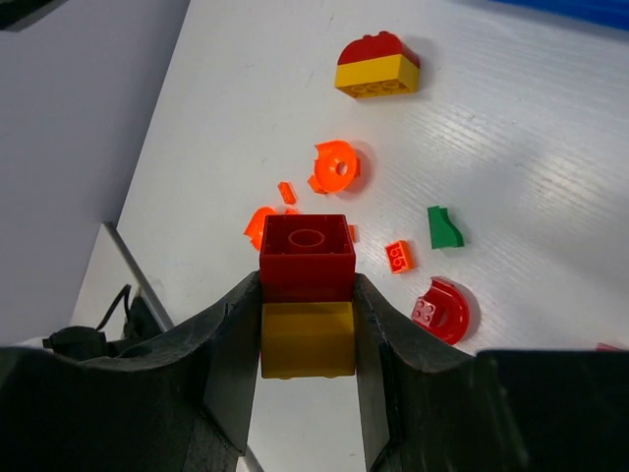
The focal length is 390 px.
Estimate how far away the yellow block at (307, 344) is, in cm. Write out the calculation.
Physical size ≈ 2.4 cm
Opposite edges: (307, 303), (308, 376)
Apparent size = √((308 − 307)² + (376 − 303)²) = 73 px
Depth = focal length × physical size / apparent size = 390 × 2.4 / 73 = 12.8 cm
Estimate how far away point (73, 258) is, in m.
0.716
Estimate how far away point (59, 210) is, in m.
0.655
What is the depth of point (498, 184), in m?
0.273
